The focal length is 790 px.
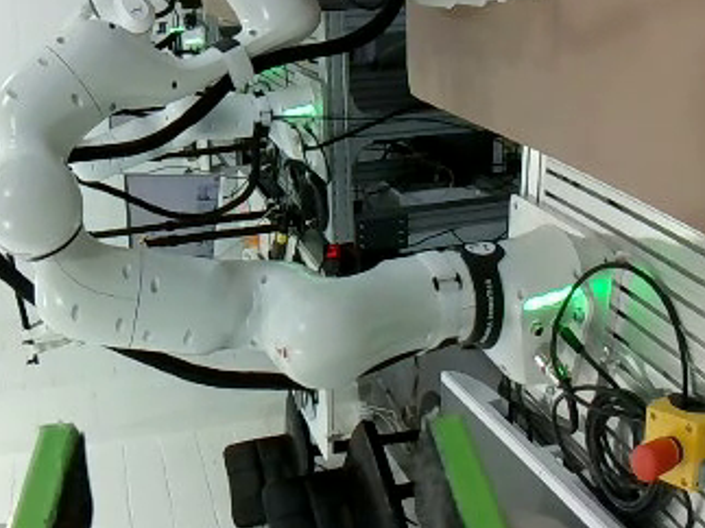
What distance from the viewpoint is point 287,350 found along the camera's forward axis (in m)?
0.78

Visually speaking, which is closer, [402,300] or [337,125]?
[402,300]

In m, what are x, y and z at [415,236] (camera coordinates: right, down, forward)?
(0.176, -0.074, 2.175)

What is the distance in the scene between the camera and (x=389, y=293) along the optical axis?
84.9 cm

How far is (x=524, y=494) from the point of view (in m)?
0.99

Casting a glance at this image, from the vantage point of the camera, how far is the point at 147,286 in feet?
2.43

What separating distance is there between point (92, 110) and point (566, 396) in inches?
24.44

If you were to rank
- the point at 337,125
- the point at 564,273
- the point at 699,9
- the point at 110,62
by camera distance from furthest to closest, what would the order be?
the point at 337,125, the point at 564,273, the point at 110,62, the point at 699,9

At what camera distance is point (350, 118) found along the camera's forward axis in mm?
1884

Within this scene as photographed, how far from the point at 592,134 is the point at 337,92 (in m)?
1.25

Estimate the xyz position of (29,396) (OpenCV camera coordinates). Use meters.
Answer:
(-1.754, 0.741, 4.048)

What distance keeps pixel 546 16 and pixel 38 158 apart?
0.50 metres

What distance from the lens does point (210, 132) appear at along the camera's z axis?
1939mm

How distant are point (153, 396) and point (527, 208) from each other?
3.46m

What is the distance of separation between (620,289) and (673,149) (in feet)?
1.07

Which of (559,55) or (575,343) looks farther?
(575,343)

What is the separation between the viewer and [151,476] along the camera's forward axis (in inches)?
137.24

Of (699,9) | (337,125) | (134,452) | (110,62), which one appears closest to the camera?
(699,9)

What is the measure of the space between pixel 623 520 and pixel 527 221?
400 mm

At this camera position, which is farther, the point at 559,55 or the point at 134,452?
the point at 134,452

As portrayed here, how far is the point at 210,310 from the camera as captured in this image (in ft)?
2.53

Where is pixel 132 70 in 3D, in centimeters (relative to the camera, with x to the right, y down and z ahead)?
(-21.9, -19.6, 76.0)

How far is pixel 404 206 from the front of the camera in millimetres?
2161
